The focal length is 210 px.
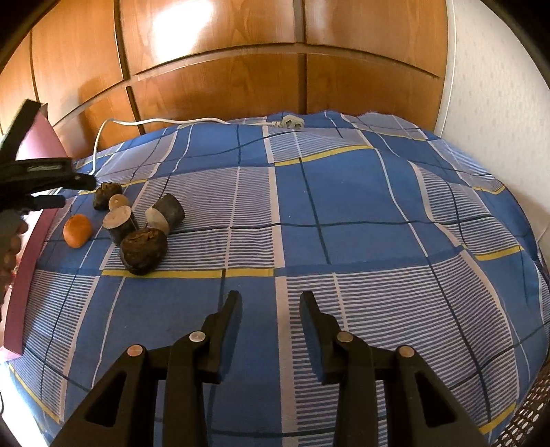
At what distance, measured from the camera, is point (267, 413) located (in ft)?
0.284

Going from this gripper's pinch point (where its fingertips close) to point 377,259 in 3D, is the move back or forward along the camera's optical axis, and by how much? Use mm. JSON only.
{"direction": "forward", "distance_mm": 24}

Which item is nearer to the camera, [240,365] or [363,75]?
[240,365]

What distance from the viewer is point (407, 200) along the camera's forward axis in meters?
0.196

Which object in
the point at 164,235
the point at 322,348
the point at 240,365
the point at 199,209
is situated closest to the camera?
the point at 322,348

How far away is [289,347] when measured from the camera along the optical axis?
114 mm

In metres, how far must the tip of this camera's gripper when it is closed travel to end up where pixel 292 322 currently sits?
0.020

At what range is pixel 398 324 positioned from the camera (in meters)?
0.115

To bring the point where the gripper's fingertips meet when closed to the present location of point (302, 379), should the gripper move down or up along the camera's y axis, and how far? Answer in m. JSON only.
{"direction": "down", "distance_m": 0.042}

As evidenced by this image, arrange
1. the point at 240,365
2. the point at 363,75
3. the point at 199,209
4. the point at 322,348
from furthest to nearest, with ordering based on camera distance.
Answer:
1. the point at 363,75
2. the point at 199,209
3. the point at 240,365
4. the point at 322,348

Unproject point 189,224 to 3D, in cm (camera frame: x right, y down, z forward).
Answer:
(-7.7, -1.5, 19.0)

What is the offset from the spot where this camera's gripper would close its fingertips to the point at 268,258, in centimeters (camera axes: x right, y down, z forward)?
(-0.2, -2.3, 3.0)

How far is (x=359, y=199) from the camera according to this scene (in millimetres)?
203

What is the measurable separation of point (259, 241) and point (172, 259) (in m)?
0.075

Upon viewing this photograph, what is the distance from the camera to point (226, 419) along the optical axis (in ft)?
0.274

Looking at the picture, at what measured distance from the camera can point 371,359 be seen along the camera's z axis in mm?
60

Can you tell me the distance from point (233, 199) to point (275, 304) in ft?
0.398

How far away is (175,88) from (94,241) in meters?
0.366

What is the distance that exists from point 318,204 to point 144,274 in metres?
0.170

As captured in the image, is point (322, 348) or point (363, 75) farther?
point (363, 75)

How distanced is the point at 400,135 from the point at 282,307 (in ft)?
1.339

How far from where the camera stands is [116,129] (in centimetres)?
37.9

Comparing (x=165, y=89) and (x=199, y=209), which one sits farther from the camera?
(x=165, y=89)

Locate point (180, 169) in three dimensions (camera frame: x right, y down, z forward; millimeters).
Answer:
(-124, -99, 264)

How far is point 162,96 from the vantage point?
34.7 cm

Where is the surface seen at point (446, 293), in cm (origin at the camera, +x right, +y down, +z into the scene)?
(14.4, 4.3, 12.4)

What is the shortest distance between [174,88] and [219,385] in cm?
51.2
